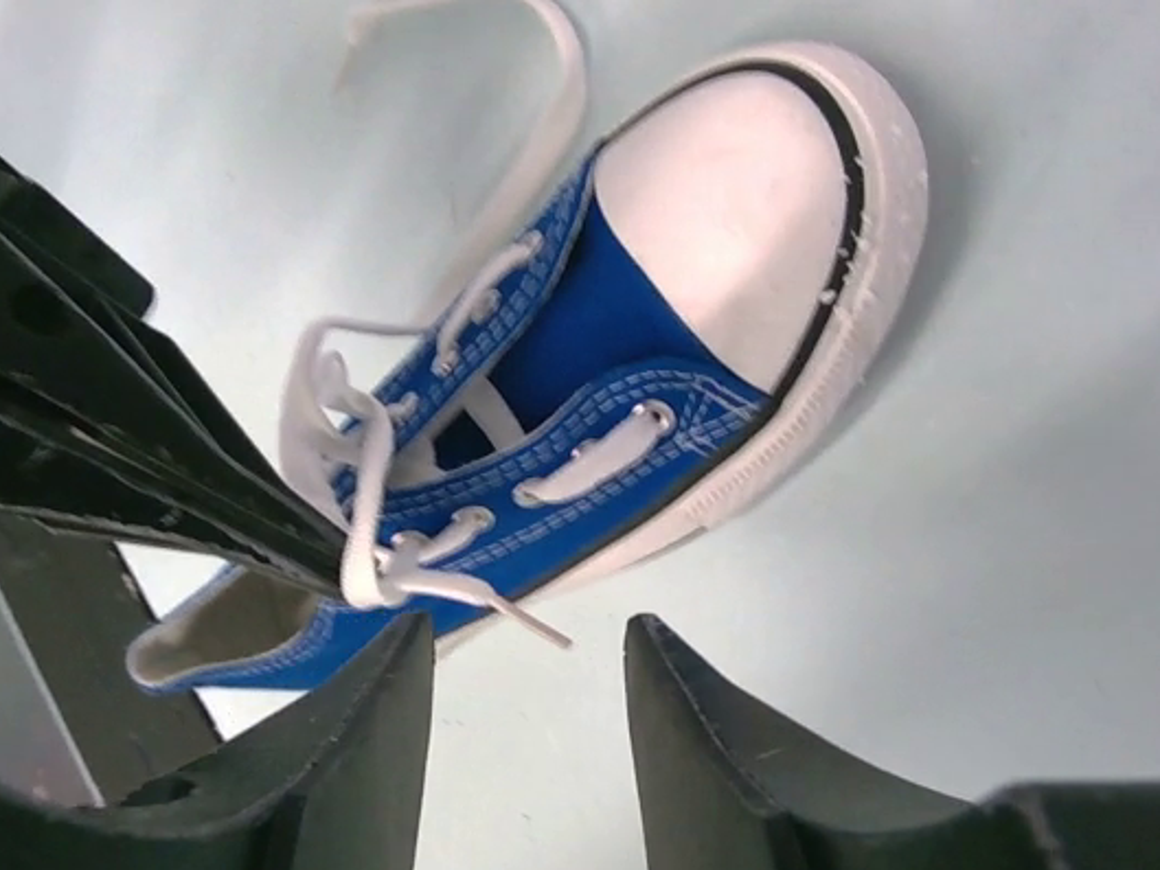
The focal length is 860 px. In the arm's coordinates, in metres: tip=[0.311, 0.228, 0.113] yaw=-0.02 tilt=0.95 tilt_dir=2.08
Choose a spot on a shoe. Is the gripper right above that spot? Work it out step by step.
Shoe: at (652, 351)
Going straight down, the gripper lands at: (743, 560)
Error right in the image ~ -0.005 m
Error up in the image ~ 0.051 m
Image right, in the arm's axes = (cos(yaw), sin(yaw)) = (cos(-0.02), sin(-0.02)) = (1.000, -0.020)
Image up, in the arm's axes = (-sin(yaw), cos(yaw)) = (0.020, 1.000)
Move = error right * image right + error up * image up = -0.005 * (1.000, -0.020) + 0.051 * (0.020, 1.000) = (-0.004, 0.051) m
Goal = tip + move = (0.311, 0.228) + (-0.004, 0.051) = (0.307, 0.279) m
Length of the move = sqrt((-0.004)**2 + 0.051**2) = 0.051 m
Lined up (within 0.02 m)? 0.051 >= 0.02, so no
